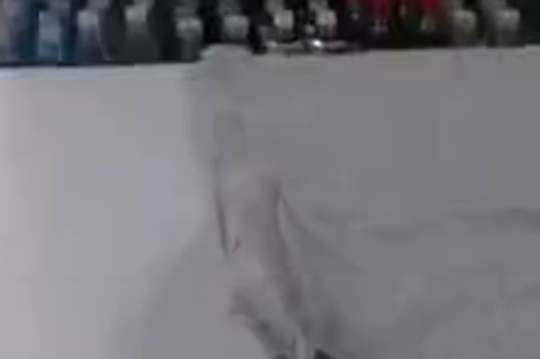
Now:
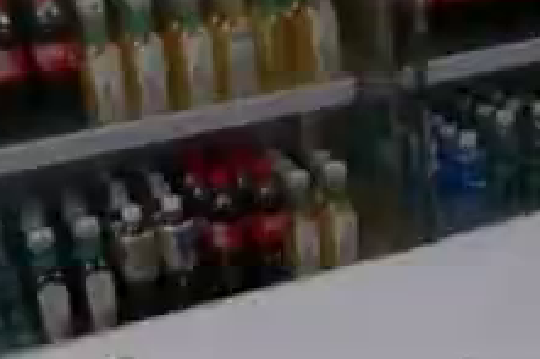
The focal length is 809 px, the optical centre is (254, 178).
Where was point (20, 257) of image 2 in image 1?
[166, 41]
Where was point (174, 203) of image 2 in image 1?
[329, 19]
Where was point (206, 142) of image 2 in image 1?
out of view
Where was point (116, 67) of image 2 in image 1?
out of view
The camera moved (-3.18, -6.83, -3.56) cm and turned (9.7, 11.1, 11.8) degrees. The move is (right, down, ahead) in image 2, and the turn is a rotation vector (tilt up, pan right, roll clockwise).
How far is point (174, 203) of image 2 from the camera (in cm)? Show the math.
Match in image 1: (329, 19)
Lens distortion: small
Corrected for the turn = (329, 19) rotated by (-9.7, -11.1, -11.8) degrees = (153, 161)
Parallax in y = 161 − 203 = -42 px
Pixels from centre = 161 − 178 = -17 px
Depth = (focal length × move down − pixels from centre × move ahead) / parallax = (809 × (-6.83) − (-17) × (-3.56)) / (-42) = (-5525.47 − 60.52) / (-42) = -5585.99 / (-42) = 133.0 cm
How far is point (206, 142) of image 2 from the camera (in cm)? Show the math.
Match in image 1: out of view, so can't triangulate
Estimated depth ≈ 147.4 cm
